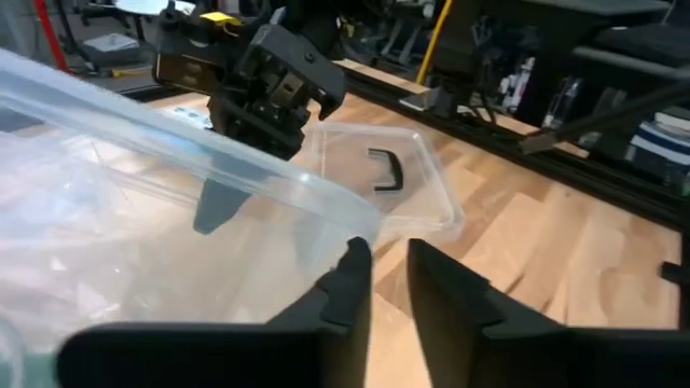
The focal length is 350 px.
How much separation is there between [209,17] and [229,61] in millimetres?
31

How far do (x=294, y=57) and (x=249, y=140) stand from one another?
0.231 feet

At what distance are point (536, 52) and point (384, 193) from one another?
2.188 ft

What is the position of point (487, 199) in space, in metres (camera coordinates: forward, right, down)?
(0.454, 0.182, 0.003)

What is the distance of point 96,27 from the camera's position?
10.409 ft

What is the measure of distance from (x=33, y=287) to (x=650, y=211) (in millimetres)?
673

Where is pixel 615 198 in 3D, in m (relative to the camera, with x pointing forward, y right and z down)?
(0.476, 0.368, 0.002)

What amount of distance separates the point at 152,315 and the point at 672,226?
59.7 cm

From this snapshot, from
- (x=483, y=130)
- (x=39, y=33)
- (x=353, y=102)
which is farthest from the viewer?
(x=39, y=33)

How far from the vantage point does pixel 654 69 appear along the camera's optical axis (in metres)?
0.668

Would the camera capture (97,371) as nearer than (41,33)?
Yes

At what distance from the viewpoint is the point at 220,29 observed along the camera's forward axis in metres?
0.234

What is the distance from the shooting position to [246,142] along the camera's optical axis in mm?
229

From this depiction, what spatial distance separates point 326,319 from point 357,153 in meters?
0.457

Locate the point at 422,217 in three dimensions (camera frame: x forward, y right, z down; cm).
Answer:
(40.9, 8.6, 2.3)

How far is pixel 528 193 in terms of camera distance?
48.1cm

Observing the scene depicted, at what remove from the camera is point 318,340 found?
3.5 centimetres

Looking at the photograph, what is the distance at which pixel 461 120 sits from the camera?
60.7 cm

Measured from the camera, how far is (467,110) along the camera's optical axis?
618 millimetres

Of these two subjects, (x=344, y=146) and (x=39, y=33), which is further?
(x=39, y=33)

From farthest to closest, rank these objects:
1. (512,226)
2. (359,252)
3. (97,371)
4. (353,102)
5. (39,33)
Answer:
1. (39,33)
2. (353,102)
3. (512,226)
4. (359,252)
5. (97,371)

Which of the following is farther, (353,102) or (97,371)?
(353,102)

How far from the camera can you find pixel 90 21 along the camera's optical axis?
3.316m
